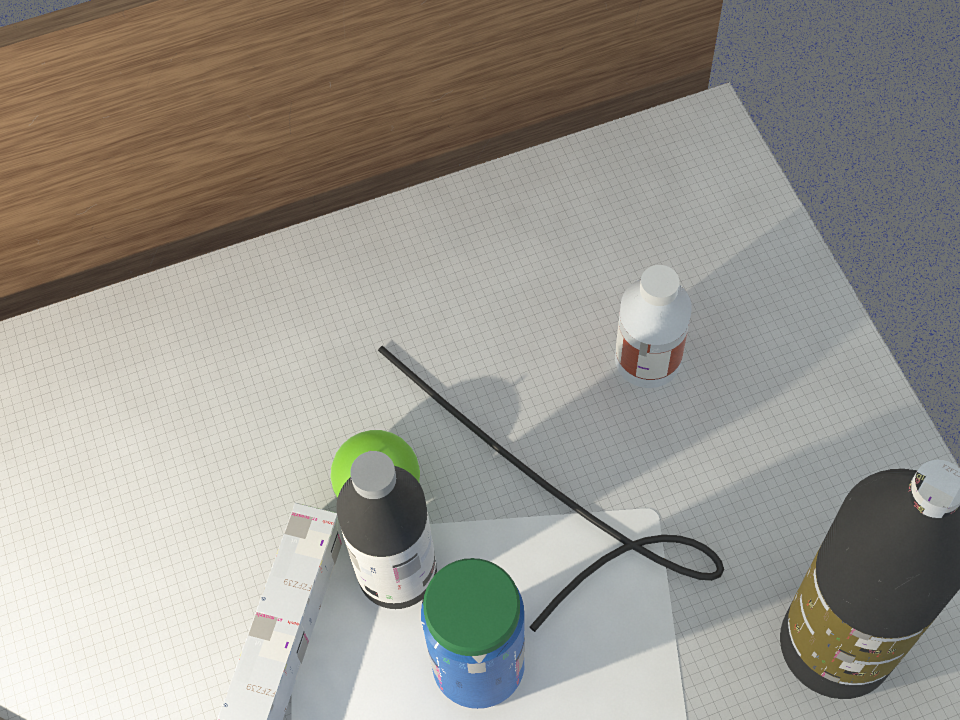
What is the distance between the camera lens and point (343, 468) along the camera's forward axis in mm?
1098

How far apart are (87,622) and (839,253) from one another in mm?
1545

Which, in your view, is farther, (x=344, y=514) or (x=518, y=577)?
(x=518, y=577)

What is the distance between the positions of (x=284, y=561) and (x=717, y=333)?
0.42 metres

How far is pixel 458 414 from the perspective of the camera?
1176 mm

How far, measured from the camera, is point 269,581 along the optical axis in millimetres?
1069

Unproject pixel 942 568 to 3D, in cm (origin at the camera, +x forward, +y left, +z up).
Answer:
(84.3, -27.9, -12.6)

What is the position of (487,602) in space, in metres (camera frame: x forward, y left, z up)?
(0.950, -0.005, -0.165)

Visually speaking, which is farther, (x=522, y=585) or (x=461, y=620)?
(x=522, y=585)

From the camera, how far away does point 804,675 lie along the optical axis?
1052mm

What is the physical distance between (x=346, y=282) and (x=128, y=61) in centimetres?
27.1

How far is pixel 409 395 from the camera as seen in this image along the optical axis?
47.01 inches

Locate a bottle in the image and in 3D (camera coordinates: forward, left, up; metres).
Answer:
(652, 328), at (1.109, -0.137, 0.025)

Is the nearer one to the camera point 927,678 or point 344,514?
point 344,514

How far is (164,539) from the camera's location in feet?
3.74

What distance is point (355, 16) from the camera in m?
1.16

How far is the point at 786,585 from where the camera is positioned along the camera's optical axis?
110.4 centimetres

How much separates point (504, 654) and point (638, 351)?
298mm
